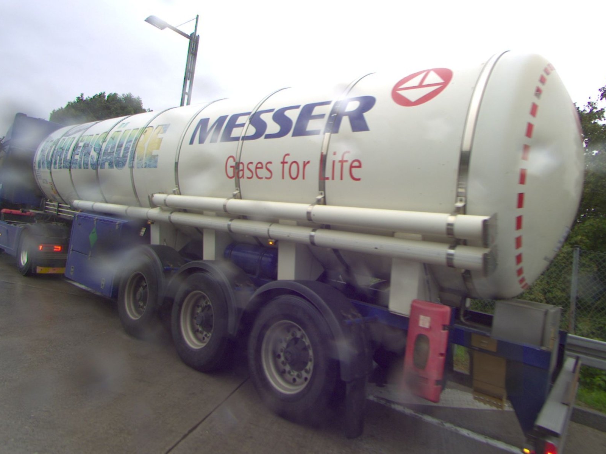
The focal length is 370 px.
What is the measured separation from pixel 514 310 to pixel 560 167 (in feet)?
3.45

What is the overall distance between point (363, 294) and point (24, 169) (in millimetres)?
9686

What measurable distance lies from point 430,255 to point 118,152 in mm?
5238

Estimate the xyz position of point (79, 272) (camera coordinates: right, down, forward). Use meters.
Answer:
(-3.57, 0.70, 6.15)

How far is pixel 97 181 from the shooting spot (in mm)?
6591

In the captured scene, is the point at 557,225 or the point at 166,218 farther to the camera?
the point at 166,218

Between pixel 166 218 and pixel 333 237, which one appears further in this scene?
pixel 166 218

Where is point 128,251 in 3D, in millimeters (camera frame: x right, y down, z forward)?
(-2466, 336, 5429)

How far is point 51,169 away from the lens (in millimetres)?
7862

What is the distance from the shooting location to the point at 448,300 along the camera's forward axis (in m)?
3.96

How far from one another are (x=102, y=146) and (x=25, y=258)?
9.38ft

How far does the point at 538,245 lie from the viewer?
265 cm

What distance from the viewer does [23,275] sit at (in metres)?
7.26

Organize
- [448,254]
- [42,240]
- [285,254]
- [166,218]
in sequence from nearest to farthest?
[448,254], [285,254], [166,218], [42,240]

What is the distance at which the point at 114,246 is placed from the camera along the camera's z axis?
5.52 metres

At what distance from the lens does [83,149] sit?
22.5 feet

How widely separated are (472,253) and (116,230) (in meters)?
4.97

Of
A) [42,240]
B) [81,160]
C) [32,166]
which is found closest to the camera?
[81,160]

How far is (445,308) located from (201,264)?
4105 millimetres

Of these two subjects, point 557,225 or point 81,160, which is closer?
point 557,225

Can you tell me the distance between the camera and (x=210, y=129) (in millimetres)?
4540

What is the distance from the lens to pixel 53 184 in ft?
26.2

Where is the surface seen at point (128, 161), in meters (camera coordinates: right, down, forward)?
(-2.59, -0.93, 5.73)
